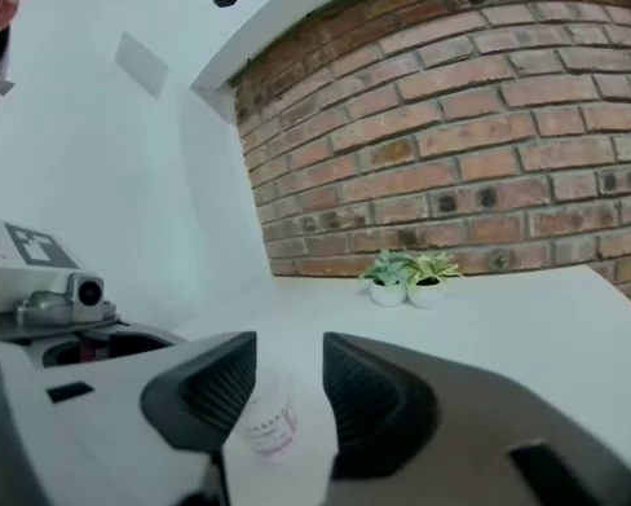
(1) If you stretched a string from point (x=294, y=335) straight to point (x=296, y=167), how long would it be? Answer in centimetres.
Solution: Approximately 39.7 centimetres.
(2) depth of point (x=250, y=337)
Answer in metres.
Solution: Somewhere near 0.102 metres.
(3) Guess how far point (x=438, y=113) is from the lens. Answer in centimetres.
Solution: Estimated at 29.2 centimetres.
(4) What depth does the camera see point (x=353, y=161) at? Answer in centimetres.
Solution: 40.3 centimetres.
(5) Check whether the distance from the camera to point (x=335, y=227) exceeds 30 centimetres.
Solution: yes
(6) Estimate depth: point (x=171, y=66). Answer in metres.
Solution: It's 0.339 metres away.
